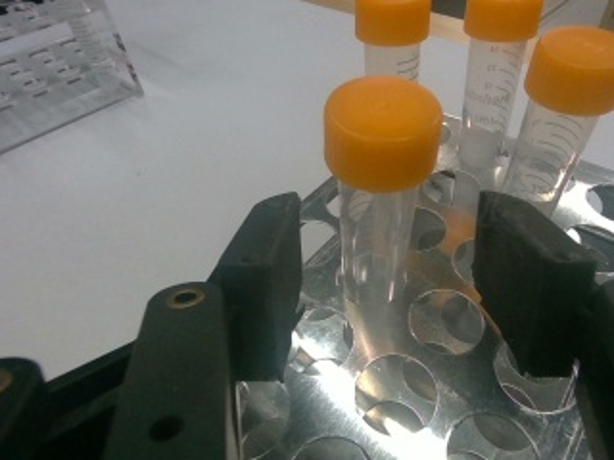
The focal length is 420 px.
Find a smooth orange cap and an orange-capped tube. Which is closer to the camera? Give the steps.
Smooth orange cap: pixel (390, 20), depth: about 11.0 cm
Orange-capped tube: pixel (382, 110), depth: about 7.2 cm
Compare the depths: 7.2 < 11.0
Closer: orange-capped tube
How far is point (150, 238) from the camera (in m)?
0.230
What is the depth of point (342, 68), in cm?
36.2
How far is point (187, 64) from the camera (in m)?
0.375
